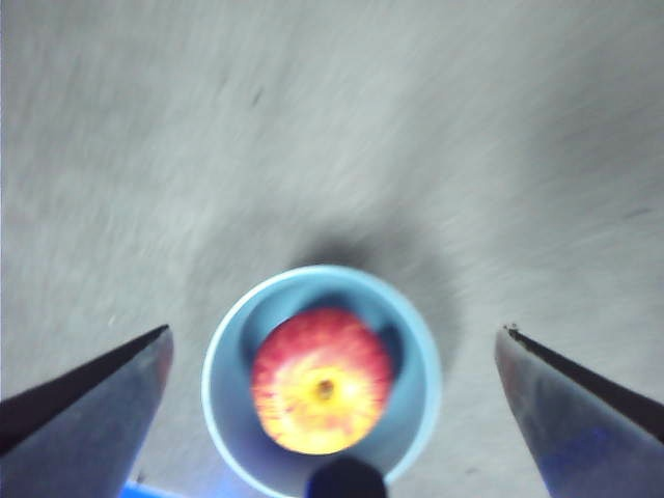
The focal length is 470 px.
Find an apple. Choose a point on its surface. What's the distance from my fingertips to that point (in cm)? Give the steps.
Where the fingertips would meet: at (340, 337), depth ≈ 13.4 cm
Apple: at (322, 372), depth ≈ 23.3 cm
Forward = object depth − fingertip depth = 23.3 − 13.4 = 9.9 cm
Right of the fingertips ≈ -0.9 cm
Down from the fingertips ≈ 3.7 cm
Distance = √(forward² + right² + down²) = √(9.9² + (-0.9)² + 3.7²) = 10.6 cm
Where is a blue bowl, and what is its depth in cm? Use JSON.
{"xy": [280, 472], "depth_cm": 24.7}
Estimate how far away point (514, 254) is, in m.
0.295
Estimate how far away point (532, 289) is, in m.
0.295
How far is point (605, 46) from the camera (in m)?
0.293
